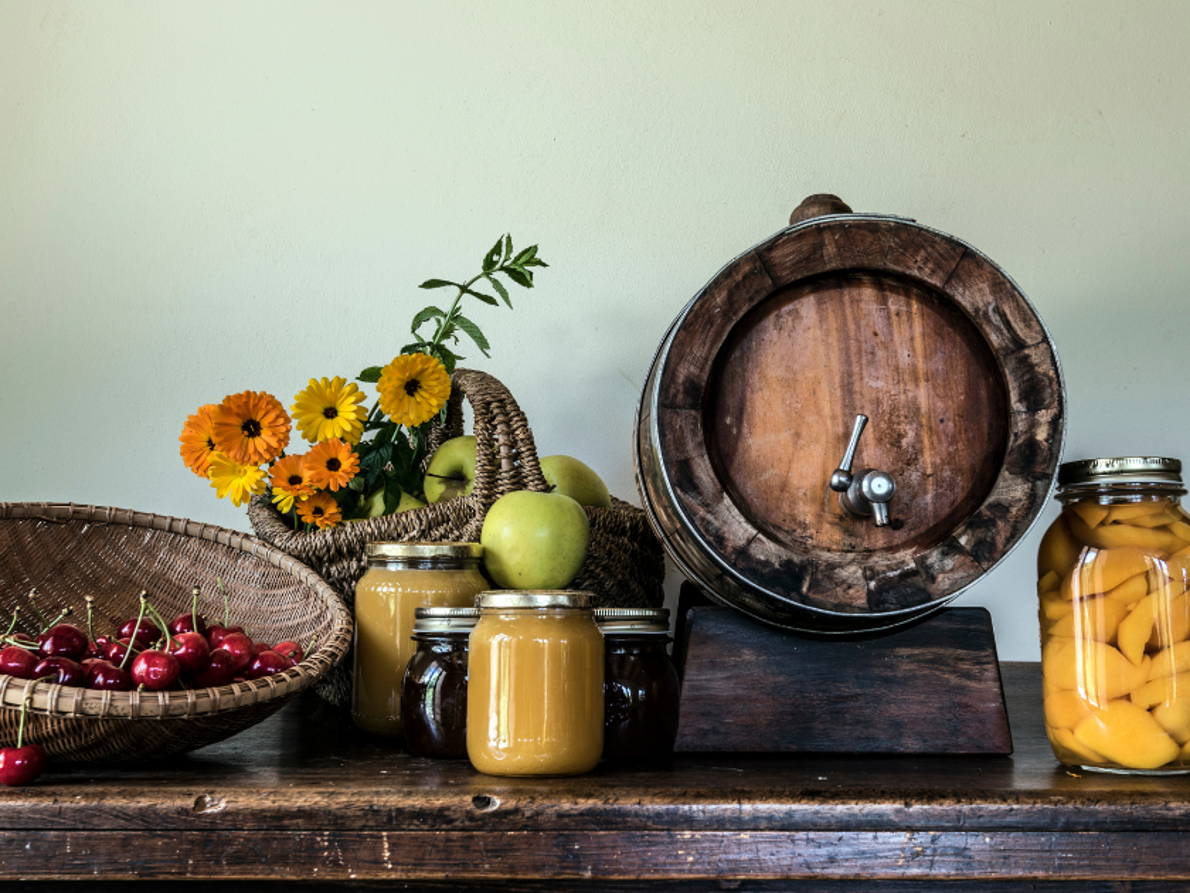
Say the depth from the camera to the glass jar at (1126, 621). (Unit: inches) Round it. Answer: 26 inches
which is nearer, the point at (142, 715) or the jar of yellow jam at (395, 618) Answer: The point at (142, 715)
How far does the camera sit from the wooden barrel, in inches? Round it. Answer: 28 inches
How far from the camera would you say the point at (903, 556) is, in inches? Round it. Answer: 27 inches
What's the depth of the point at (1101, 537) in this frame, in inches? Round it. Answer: 26 inches
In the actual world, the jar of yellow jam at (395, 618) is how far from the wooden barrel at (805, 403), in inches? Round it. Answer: 11 inches
